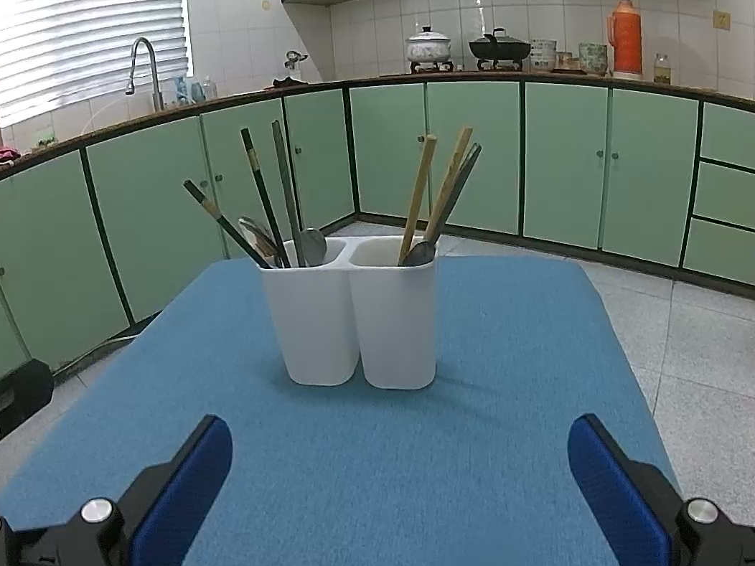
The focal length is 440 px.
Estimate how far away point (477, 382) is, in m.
0.398
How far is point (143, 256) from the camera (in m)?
1.413
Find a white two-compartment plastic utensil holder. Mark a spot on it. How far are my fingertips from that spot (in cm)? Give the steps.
Where the fingertips would meet: at (405, 426), depth ≈ 12.9 cm
White two-compartment plastic utensil holder: at (309, 300), depth ≈ 36.3 cm
Forward = object depth - fingertip depth = 36.3 - 12.9 = 23.4 cm
Right of the fingertips ≈ -7.8 cm
Down from the fingertips ≈ -3.9 cm
Distance = sqrt(forward^2 + right^2 + down^2) = sqrt(23.4^2 + (-7.8)^2 + (-3.9)^2) = 25.0 cm
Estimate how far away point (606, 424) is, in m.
0.336
